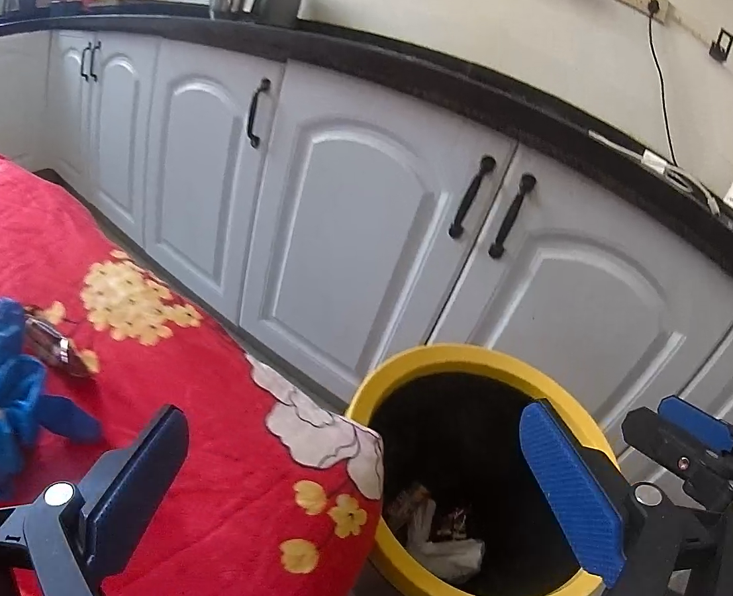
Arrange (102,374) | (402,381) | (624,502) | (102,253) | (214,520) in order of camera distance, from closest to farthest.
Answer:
1. (624,502)
2. (214,520)
3. (102,374)
4. (102,253)
5. (402,381)

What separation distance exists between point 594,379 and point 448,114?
1.424 ft

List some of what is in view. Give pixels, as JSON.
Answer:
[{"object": "red flowered desk", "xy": [190, 474]}]

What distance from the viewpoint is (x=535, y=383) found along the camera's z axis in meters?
0.40

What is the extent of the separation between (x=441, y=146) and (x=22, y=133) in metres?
1.57

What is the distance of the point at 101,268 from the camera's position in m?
0.24

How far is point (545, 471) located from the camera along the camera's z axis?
0.10 meters

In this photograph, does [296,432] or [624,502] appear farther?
[296,432]

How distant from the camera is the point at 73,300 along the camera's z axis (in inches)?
8.56

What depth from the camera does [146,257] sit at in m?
1.07

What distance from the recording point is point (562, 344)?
1.777 feet

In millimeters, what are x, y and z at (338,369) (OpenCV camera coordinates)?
(-56, 143, 802)

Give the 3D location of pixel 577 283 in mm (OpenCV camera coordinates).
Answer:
(286, -20, 499)

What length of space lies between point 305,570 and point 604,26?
1143 mm

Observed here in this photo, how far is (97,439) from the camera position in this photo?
161 mm

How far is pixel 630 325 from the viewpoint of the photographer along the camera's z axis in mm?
477

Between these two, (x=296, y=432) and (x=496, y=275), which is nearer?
(x=296, y=432)

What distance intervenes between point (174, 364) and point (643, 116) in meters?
1.07
